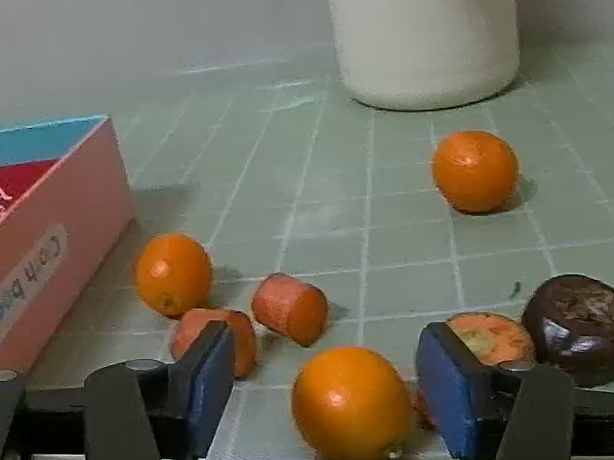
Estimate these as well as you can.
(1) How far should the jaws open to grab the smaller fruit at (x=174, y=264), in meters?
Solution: around 0.03 m
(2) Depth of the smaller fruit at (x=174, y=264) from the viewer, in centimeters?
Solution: around 24 cm
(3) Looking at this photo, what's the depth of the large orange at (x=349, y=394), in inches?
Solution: around 6 in
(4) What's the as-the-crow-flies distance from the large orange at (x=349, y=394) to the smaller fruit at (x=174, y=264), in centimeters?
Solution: around 11 cm
